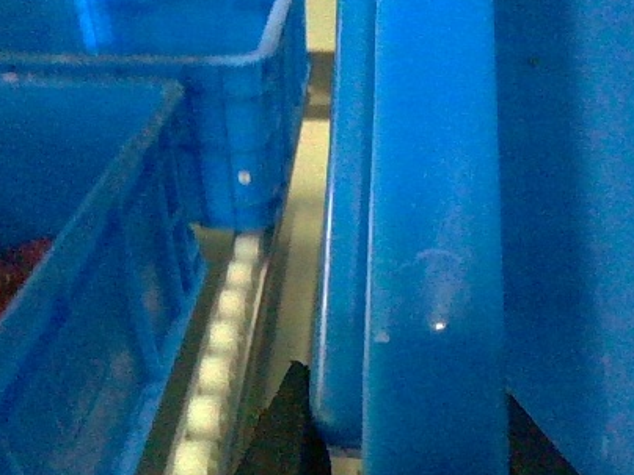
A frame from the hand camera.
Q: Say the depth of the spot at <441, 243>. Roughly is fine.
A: 7 cm
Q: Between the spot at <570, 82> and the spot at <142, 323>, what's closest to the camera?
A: the spot at <570, 82>
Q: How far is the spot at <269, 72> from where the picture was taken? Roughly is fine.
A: 52 cm
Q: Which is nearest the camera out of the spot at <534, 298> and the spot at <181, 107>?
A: the spot at <534, 298>
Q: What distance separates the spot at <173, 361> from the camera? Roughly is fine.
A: 46 cm
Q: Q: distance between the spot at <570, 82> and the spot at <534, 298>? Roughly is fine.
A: 9 cm
